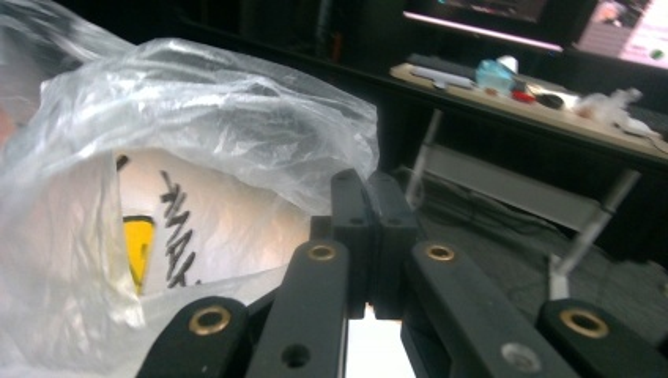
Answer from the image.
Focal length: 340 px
- how far apart the surface at [519, 229] and the surface at [630, 257]
[meters] Leave out the unit.
= 0.52
- If you stretched a string from the surface at [424, 79] straight to the surface at [497, 112], how long would it be? [meters] Leave out the unit.
= 0.27
- Tell me the distance between the surface at [180, 29] and the surface at [486, 218]. [meters] Leave out the unit.
= 1.69
